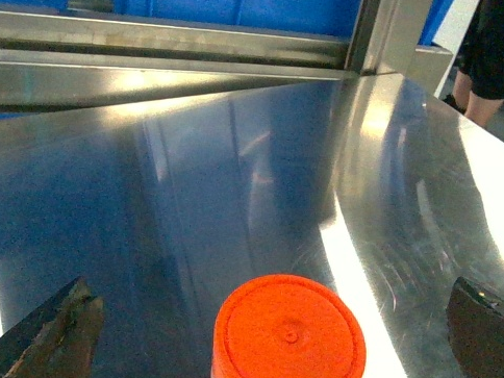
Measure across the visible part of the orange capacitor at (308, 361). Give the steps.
True size ≈ 3.9 cm
Opposite edges: (213, 355), (363, 365)
Size in the image = √((363 − 213)² + (365 − 355)²) = 150 px
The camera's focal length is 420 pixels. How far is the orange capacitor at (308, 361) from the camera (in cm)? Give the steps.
Depth = focal length × true size / size in the image = 420 × 3.9 / 150 = 10.9 cm
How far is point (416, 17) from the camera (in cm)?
48.3
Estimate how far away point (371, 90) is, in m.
0.499
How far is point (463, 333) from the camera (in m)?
0.094
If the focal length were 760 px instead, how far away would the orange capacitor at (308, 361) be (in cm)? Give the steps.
Depth = focal length × true size / size in the image = 760 × 3.9 / 150 = 19.8 cm
